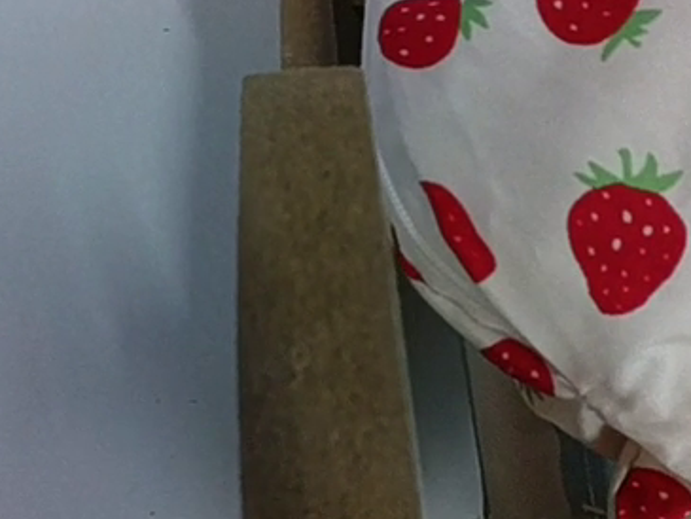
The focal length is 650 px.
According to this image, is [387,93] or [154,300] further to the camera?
[154,300]

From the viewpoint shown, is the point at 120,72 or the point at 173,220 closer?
the point at 173,220

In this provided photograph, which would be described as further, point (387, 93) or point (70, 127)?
point (70, 127)

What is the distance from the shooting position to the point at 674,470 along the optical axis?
8.7 cm

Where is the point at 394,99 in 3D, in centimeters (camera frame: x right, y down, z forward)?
(0.8, -2.5, 9.9)

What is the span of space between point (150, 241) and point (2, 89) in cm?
11.4

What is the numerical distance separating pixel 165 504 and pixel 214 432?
0.03 metres

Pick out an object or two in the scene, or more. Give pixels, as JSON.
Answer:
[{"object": "wooden end board", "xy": [328, 377]}]

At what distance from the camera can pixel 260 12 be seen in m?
0.29

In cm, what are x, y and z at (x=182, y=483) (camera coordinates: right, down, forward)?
(-4.9, 6.7, 18.1)

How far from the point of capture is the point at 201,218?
0.748 ft

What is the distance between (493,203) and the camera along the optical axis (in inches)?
3.62

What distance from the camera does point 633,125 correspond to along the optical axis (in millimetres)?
85

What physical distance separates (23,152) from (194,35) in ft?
0.31

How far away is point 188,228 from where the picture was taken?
226mm

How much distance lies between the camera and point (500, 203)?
91 mm

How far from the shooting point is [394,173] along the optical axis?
9.8 centimetres
